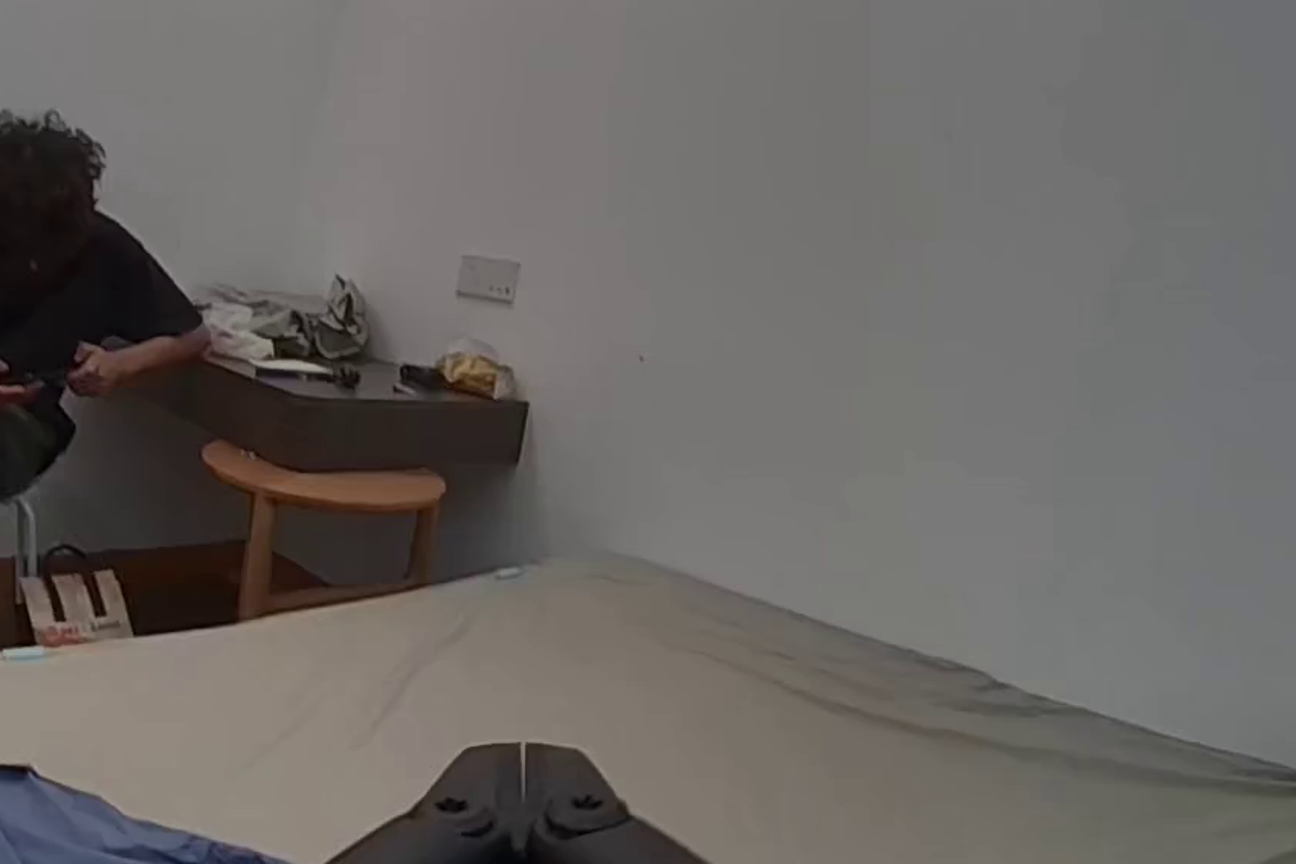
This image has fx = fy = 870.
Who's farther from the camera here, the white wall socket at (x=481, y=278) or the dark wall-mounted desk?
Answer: The white wall socket
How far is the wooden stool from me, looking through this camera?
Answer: 133.0 centimeters
